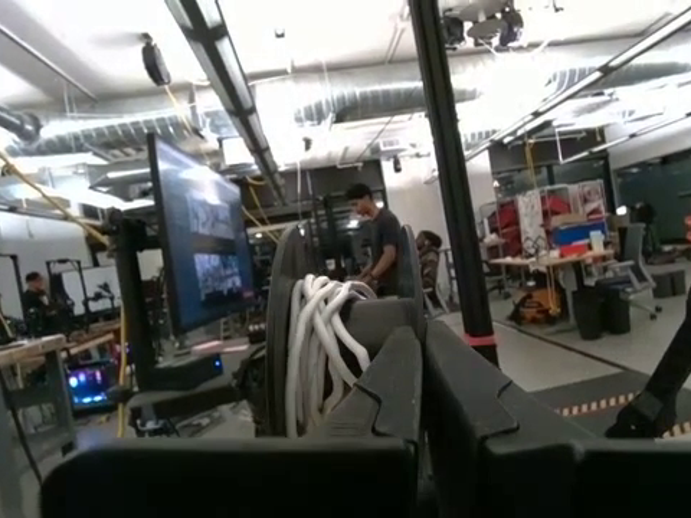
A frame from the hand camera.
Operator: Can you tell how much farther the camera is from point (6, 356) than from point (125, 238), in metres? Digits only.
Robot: 1.42
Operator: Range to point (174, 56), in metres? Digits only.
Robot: 3.92
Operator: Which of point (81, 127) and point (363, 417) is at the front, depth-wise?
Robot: point (363, 417)
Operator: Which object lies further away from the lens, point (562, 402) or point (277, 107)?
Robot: point (277, 107)
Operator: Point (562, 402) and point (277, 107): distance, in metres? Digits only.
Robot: 3.46
